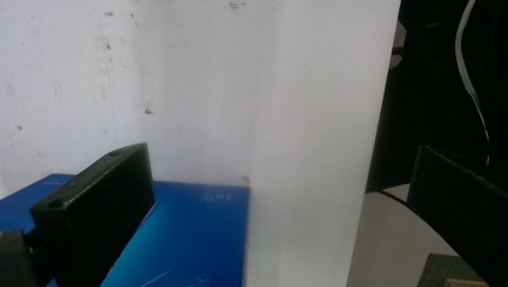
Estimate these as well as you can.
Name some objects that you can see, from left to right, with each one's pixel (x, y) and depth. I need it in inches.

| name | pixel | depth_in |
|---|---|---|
| blue box | [193, 234] | 8.8 |
| white cable | [465, 79] | 13.8 |

